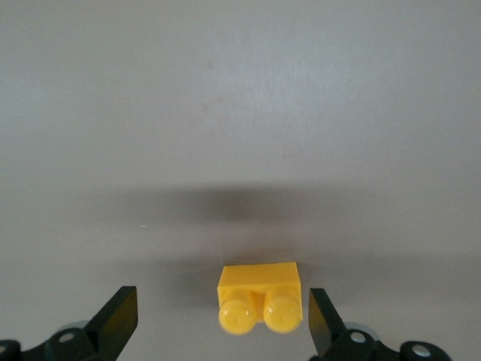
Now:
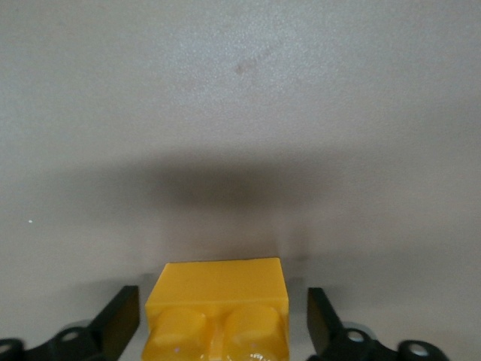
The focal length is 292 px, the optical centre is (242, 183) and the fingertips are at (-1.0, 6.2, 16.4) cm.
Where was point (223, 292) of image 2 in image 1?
[260, 282]
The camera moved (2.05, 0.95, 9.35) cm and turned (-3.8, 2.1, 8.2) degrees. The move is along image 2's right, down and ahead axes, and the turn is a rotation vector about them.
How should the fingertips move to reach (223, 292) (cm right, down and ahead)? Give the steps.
Same point in image 1: (260, 282)
Lens distortion: small
With the camera's turn undone = (260, 282) rotated by (3.8, -2.1, -8.2) degrees = (261, 258)
Shift in x = 261 - 223 = 38 px
Pixels from centre = 261 - 242 = 19 px
Depth = (focal length * move right - pixels from centre * move ahead) / shift = (292 * 2.05 - 19 * 9.35) / 38 = (598.6 - 177.65) / 38 = 420.95 / 38 = 11.1 cm
Right of the camera = (x - centre x) * depth / focal length = (223 - 242) * 11.1 / 292 = -0.7 cm
Down from the camera = (y - centre y) * depth / focal length = (292 - 183) * 11.1 / 292 = 4.1 cm
From the fingertips = (right, down, depth) - fingertips = (-0.7, 4.1, 11.1) - (-1.0, 6.2, 16.4) = (0.3, -2.1, -5.3) cm
Between the fingers? no
